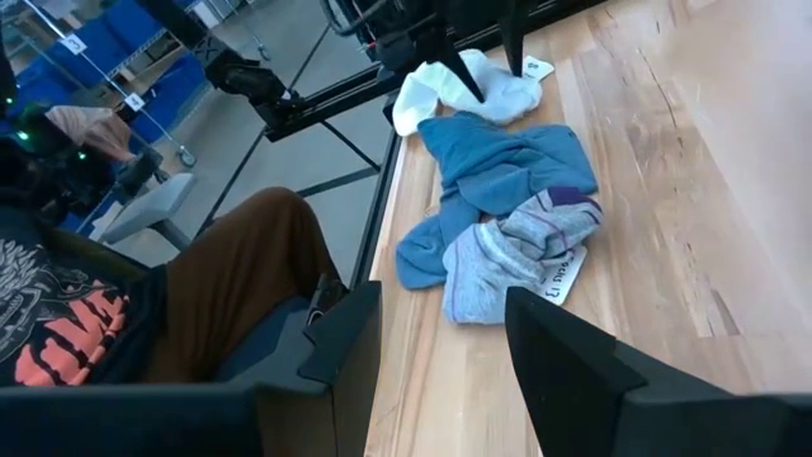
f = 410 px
Query: Nearest to the fingers out of the white tag seen at <560, 277> and the bright blue garment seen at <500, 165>?
Result: The white tag.
